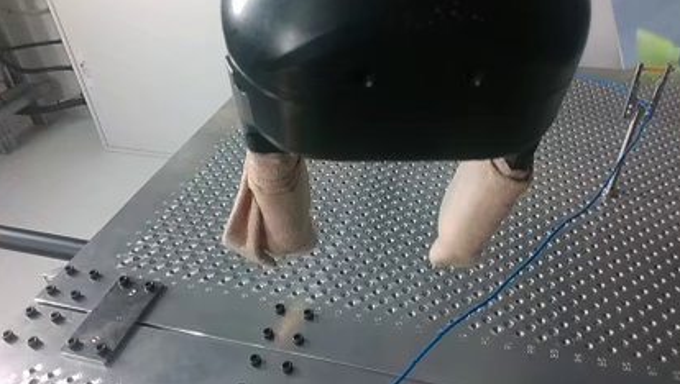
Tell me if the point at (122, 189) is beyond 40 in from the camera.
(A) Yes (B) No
A

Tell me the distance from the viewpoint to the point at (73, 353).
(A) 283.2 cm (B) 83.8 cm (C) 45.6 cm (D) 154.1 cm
C

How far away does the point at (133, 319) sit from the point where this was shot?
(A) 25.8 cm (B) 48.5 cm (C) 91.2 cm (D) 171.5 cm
B

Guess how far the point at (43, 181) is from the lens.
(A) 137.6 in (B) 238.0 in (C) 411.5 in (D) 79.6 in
D

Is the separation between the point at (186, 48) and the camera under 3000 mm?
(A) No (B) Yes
B

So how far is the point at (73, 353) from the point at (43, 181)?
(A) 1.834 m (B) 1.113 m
A

